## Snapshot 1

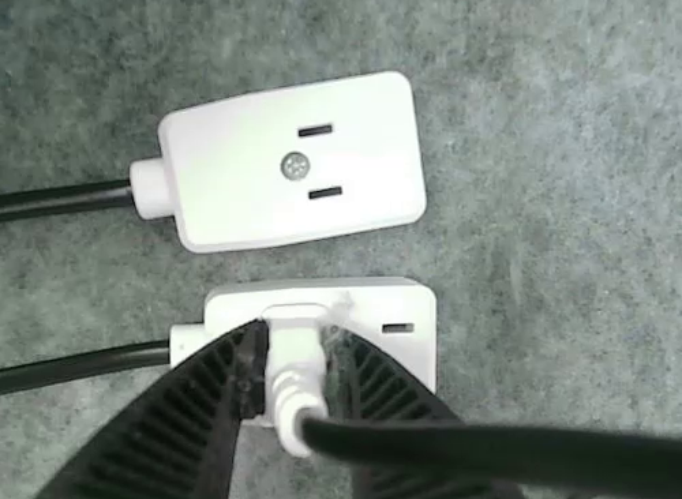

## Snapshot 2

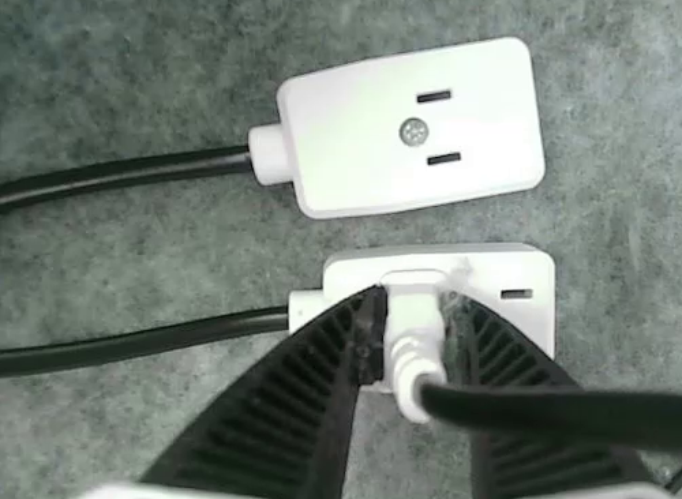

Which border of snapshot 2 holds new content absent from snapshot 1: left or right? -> Left.
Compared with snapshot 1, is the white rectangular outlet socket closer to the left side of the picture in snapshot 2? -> No.
